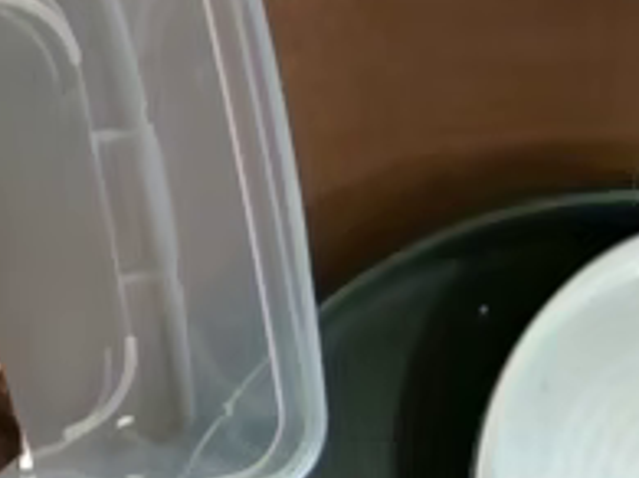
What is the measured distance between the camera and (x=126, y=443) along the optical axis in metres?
0.33

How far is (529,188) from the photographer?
1.330 feet

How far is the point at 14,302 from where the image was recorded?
333mm

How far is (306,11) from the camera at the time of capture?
1.272 feet

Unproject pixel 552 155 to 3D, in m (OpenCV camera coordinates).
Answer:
(0.077, -0.027, 0.410)

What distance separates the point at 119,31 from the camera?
0.35 meters

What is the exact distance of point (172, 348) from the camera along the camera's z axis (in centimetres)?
34.2

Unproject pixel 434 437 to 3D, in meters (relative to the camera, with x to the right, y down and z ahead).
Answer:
(0.037, 0.067, 0.375)

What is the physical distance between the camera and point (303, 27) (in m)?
0.39

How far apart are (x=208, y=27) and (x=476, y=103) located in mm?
156

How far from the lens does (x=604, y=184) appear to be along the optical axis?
1.361 feet

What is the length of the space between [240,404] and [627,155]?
197 millimetres

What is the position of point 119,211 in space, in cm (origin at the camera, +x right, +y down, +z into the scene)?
(-6.6, -1.0, 35.0)

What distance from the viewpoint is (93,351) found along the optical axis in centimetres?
33.9
